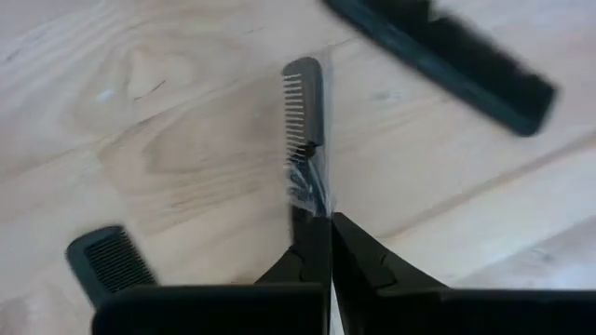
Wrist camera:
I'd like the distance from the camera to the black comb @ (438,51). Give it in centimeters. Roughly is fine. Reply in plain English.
The z-distance from the camera to the black comb @ (438,51) is 14 cm.
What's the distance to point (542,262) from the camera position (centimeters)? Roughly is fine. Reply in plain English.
The distance between the lens and point (542,262) is 18 cm.
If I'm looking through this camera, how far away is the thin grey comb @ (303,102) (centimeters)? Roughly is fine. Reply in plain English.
Along the camera's viewing axis, the thin grey comb @ (303,102) is 14 cm out.
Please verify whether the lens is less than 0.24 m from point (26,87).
yes
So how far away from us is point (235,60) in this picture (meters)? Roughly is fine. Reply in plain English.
From where the picture was taken, point (235,60) is about 0.13 m away.
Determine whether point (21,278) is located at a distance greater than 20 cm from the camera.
no
